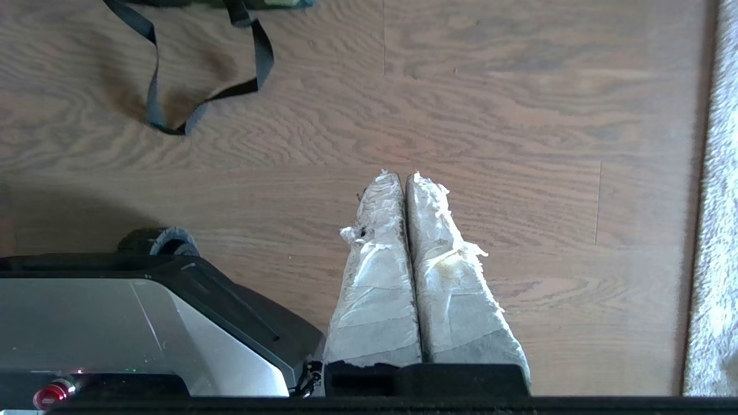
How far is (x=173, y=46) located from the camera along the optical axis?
21.87 inches

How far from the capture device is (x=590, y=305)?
1.923ft

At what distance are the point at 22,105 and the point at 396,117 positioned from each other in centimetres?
58.9

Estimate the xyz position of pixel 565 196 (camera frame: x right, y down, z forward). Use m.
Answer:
(0.296, -0.018, 0.560)

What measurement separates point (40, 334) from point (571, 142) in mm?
691

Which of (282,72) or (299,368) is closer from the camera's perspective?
(299,368)

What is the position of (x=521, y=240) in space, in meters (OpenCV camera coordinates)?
(0.234, 0.051, 0.574)

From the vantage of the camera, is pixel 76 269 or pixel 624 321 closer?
pixel 76 269

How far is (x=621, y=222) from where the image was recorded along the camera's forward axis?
562 millimetres

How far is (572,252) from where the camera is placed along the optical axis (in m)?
0.573

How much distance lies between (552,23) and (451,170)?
9.94 inches

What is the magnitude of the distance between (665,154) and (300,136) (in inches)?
21.62

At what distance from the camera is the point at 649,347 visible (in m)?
0.596

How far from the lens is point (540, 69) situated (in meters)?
0.536

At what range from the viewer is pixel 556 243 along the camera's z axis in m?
0.572

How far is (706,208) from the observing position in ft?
1.822

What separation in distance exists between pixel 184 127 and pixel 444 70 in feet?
1.318

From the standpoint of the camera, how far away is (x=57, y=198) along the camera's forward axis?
0.597m

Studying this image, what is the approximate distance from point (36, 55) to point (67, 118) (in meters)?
0.103

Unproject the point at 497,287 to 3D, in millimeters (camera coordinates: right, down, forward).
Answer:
(201, 127, 586)

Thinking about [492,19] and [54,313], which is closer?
[54,313]
